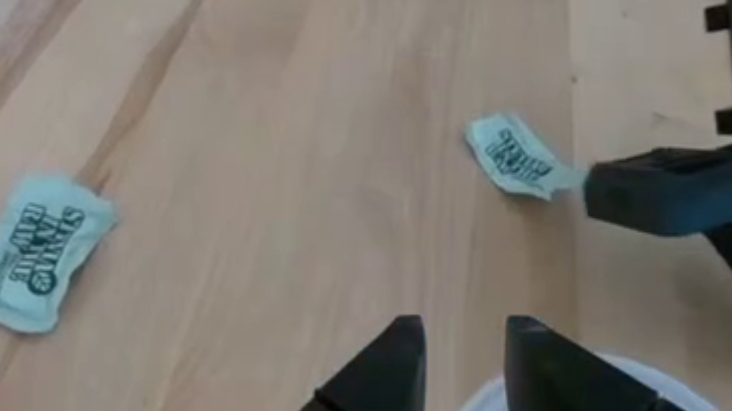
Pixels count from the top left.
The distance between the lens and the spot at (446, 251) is 0.257 meters.
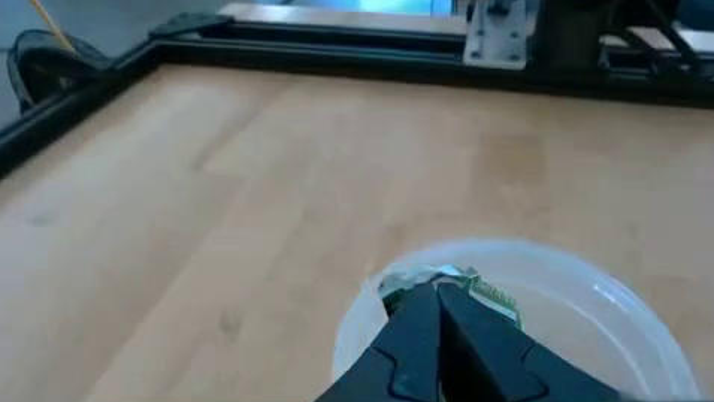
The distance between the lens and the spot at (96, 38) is 2.926 meters.
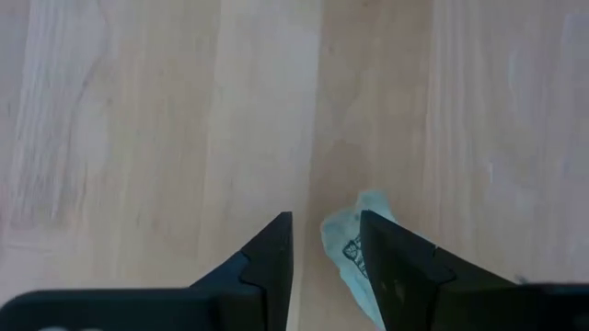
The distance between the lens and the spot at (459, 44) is 0.125 meters.
